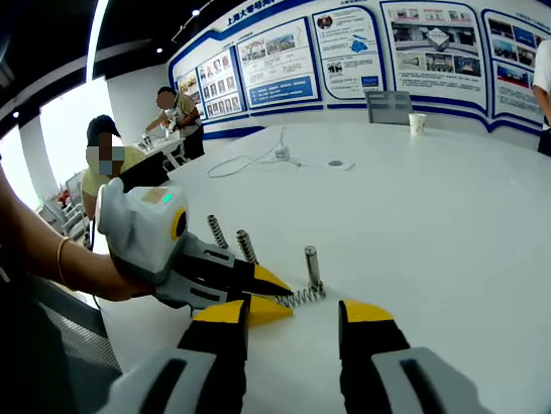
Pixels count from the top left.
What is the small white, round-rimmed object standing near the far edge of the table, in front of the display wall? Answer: It is a paper cup.
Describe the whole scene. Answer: A hand-held gripper with yellow-tipped black fingers is working over a large white table with metal pins and springs on it. Other people are in the room, and a curved wall behind the table is covered with blue-edged display panels. Light comes in from the windows on the left.
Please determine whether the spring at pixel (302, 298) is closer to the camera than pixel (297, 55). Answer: yes
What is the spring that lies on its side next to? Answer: It is next to the foot of an upright metal pin on the table.
